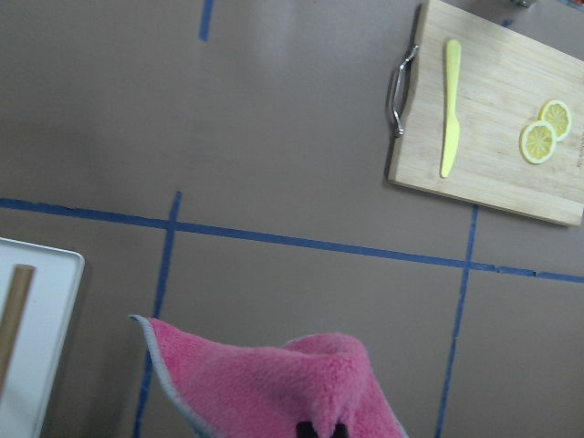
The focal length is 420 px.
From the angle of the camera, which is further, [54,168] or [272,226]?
[272,226]

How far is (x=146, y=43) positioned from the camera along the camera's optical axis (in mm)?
448

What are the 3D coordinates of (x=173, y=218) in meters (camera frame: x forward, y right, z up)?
(0.466, -0.130, 0.003)

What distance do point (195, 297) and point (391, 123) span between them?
322 mm

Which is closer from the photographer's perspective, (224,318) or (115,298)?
(115,298)

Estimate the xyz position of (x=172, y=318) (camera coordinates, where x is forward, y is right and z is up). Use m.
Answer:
(0.470, -0.132, -0.107)

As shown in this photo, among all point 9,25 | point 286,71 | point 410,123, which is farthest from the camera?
point 410,123

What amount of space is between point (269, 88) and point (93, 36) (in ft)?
0.621

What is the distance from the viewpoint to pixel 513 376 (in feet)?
2.063

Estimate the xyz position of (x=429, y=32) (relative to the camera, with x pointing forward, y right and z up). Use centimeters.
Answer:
(53.6, 17.3, 23.9)

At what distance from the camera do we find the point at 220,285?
485 mm

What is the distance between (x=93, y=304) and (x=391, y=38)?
471 mm

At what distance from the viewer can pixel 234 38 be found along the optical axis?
0.476 meters

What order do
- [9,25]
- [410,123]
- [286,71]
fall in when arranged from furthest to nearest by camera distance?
[410,123] → [286,71] → [9,25]

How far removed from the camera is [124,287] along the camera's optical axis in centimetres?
45.3

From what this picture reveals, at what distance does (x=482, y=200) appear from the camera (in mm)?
577

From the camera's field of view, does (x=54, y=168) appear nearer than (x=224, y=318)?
Yes

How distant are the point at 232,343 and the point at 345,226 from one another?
0.195 m

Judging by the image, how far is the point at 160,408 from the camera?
47.1 centimetres

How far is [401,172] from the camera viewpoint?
1.752 feet

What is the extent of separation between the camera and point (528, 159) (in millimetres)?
596

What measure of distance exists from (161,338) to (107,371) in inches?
11.17

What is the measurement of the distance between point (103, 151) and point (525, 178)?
54.7cm
